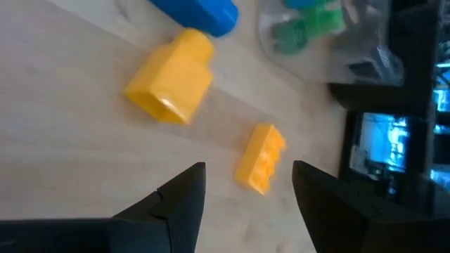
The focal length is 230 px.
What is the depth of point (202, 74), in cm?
13.6
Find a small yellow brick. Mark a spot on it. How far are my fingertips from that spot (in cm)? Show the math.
Where the fingertips would meet: at (247, 168), depth ≈ 11.0 cm
Small yellow brick: at (260, 158), depth ≈ 21.5 cm
Ahead = object depth - fingertip depth = 21.5 - 11.0 = 10.5 cm
Right of the fingertips ≈ 2.2 cm
Down from the fingertips ≈ 0.9 cm
Distance = sqrt(ahead^2 + right^2 + down^2) = sqrt(10.5^2 + 2.2^2 + 0.9^2) = 10.8 cm
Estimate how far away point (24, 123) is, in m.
0.10
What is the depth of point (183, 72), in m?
0.13
